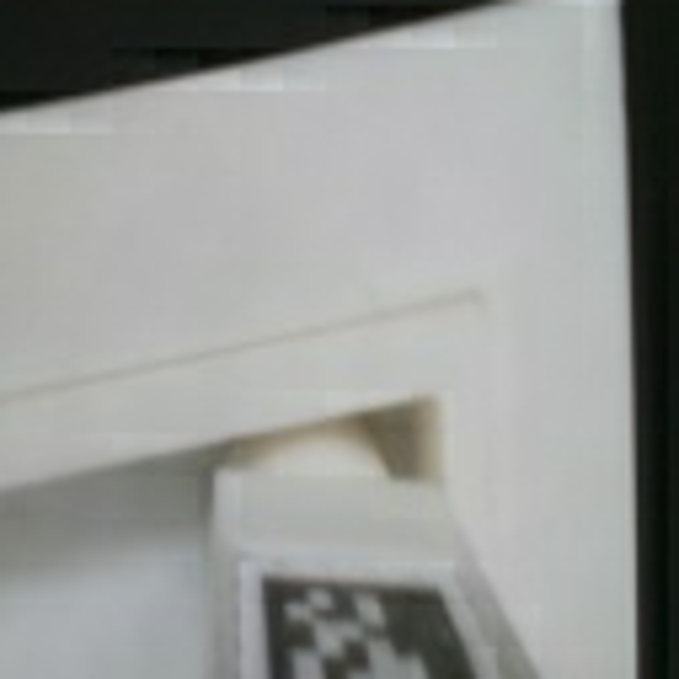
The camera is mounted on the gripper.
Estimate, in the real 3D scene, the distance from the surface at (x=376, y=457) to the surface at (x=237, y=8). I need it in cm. Best guess: 4.7 centimeters.
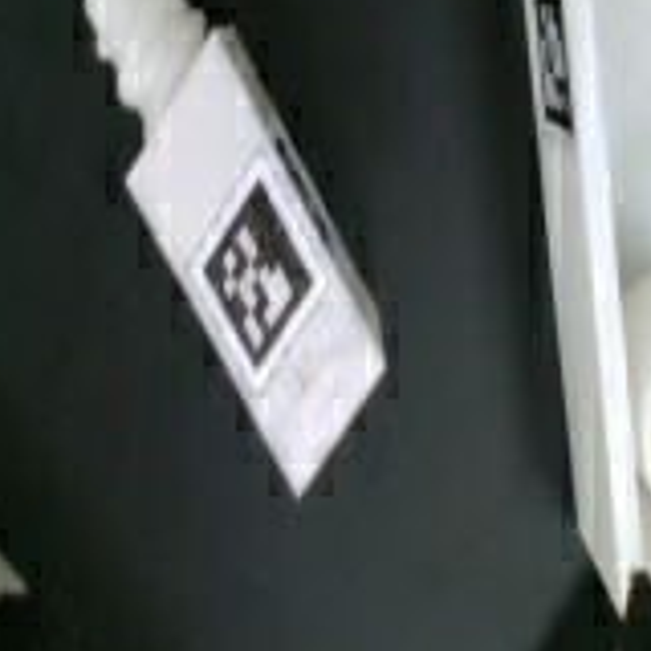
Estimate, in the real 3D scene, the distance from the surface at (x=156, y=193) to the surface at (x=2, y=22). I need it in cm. Best guess: 6.3 centimeters.
